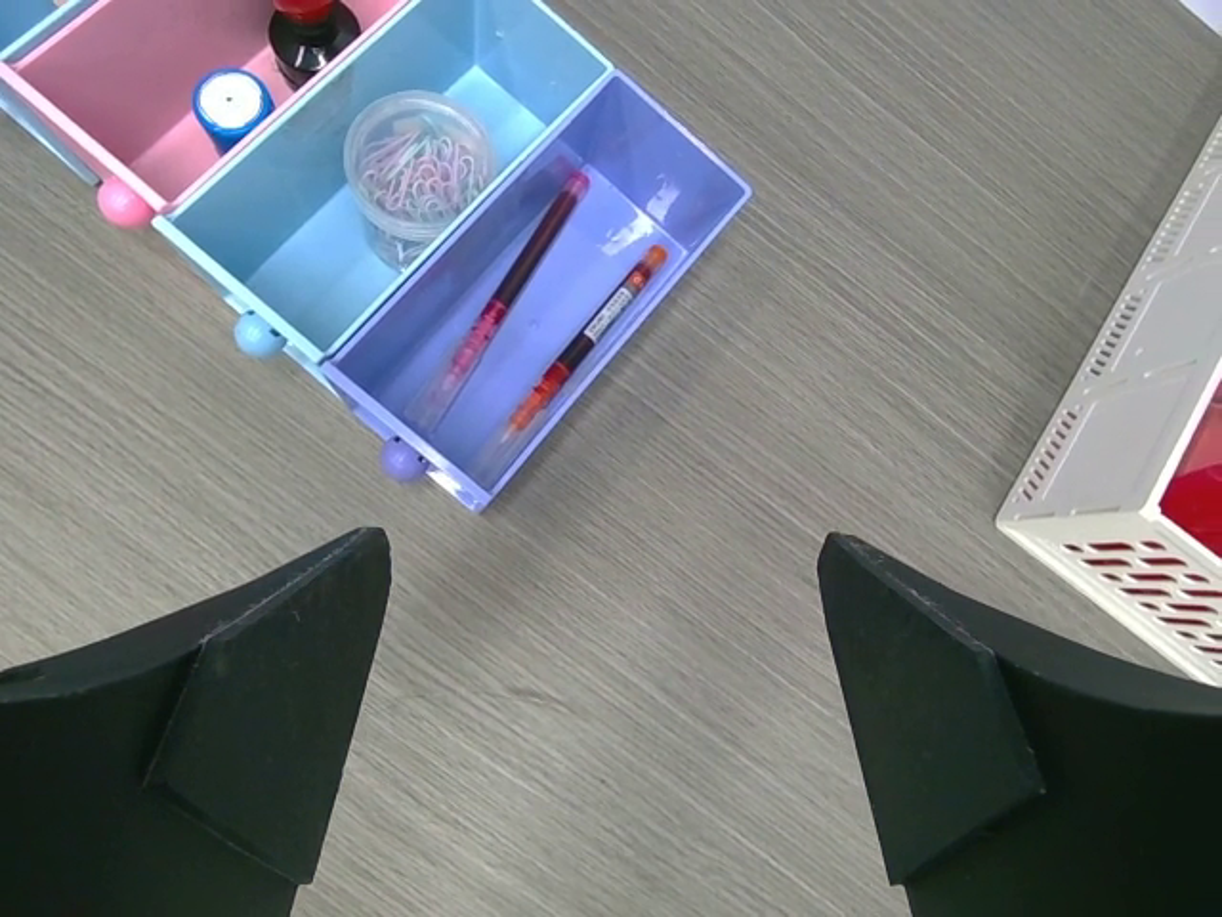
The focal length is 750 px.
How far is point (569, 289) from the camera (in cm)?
35.2
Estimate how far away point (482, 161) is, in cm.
30.2
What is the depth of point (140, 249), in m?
0.324
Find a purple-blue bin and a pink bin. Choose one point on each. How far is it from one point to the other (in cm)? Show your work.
Purple-blue bin: pixel (663, 190), depth: about 33.9 cm
Pink bin: pixel (111, 81), depth: about 28.8 cm
Offset across the image: about 21.9 cm
Depth offset = 33.9 - 28.8 = 5.1 cm
Distance = sqrt(offset across the image^2 + depth offset^2) = sqrt(21.9^2 + 5.1^2) = 22.5 cm
